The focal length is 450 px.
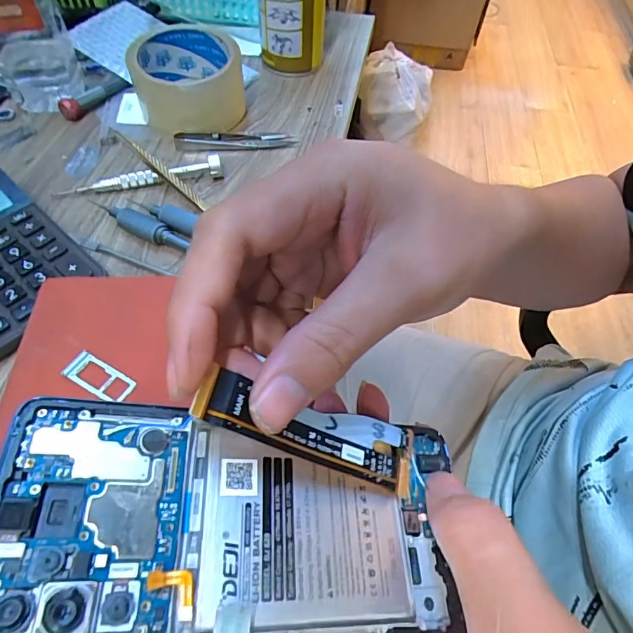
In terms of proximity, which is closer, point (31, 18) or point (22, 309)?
point (22, 309)

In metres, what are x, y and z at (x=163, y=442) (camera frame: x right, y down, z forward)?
(-0.052, 0.043, 0.154)

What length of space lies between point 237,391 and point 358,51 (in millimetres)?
487

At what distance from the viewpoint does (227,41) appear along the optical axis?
40.4cm

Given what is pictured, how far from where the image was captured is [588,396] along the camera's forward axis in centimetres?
32.1

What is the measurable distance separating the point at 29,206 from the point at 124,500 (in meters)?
0.269

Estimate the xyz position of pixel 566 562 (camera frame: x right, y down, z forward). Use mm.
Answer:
(148, 146, 267)

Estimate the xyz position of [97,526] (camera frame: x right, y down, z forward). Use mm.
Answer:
(-65, 62, 134)

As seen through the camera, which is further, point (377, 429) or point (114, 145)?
point (114, 145)

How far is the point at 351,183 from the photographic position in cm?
14.9

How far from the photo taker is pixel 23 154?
37.7cm

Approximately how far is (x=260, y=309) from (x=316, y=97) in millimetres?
336

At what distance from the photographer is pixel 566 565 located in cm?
26.6

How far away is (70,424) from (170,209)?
21.4cm

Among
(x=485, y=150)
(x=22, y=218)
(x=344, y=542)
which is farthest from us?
(x=485, y=150)

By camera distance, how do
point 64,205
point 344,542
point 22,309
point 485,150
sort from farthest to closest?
point 485,150, point 64,205, point 22,309, point 344,542

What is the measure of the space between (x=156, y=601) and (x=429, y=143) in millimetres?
1665

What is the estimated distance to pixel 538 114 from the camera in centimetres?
178.1

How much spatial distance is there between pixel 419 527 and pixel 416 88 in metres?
1.655

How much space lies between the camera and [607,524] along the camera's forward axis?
246mm

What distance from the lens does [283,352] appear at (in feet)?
0.471

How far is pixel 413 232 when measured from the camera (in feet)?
0.497

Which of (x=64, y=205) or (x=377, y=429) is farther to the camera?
(x=64, y=205)
